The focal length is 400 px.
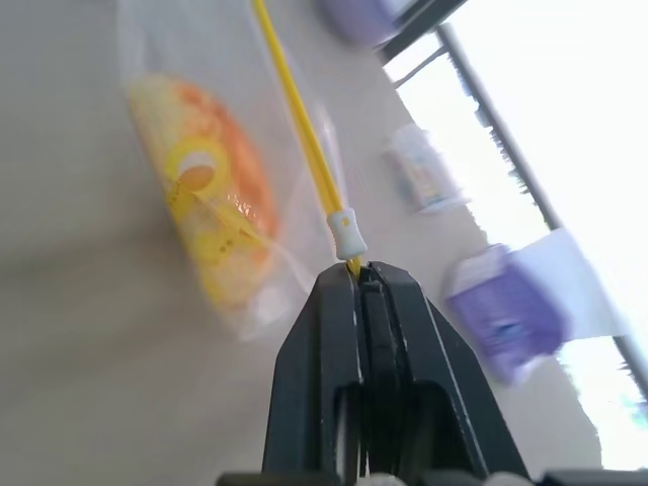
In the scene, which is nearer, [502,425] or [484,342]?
[502,425]

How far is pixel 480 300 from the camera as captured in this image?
0.383 metres

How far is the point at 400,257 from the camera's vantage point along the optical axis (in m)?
0.340

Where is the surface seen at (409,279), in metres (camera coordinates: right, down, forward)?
(0.018, 0.007, 0.078)

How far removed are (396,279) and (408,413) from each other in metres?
0.025

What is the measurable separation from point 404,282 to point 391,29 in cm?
51.1

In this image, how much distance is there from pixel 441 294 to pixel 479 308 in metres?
0.050

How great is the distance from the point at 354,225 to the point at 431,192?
37.0 cm

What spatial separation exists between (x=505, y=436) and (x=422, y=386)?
0.013m

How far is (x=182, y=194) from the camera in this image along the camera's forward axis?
172 millimetres

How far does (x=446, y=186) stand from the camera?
0.428m

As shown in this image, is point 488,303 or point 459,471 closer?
point 459,471

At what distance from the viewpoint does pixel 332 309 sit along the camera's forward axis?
70mm

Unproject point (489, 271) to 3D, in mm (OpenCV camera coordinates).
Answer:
(168, 26, 394)

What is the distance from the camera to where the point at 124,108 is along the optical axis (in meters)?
0.190

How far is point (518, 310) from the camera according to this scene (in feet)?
1.208

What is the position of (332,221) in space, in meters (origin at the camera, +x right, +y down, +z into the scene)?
(0.003, -0.006, 0.092)

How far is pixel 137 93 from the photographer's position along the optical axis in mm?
187

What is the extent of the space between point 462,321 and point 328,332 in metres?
0.338

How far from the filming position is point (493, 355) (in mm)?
385
